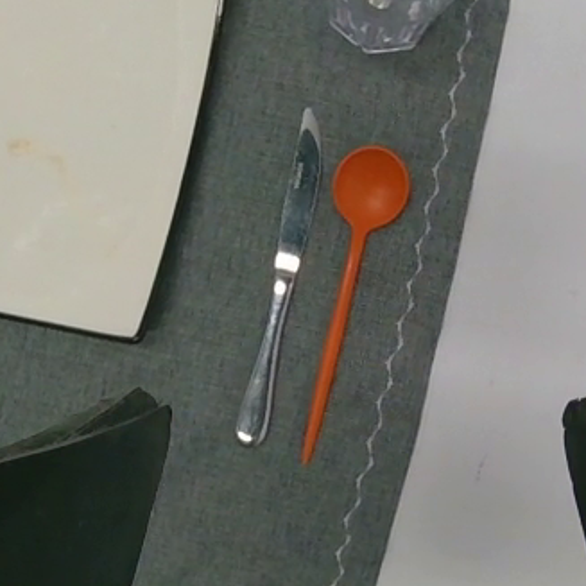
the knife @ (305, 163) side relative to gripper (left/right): Left
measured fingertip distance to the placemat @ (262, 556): 0.27 m
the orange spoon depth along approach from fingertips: 0.22 m
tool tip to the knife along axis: 0.23 m
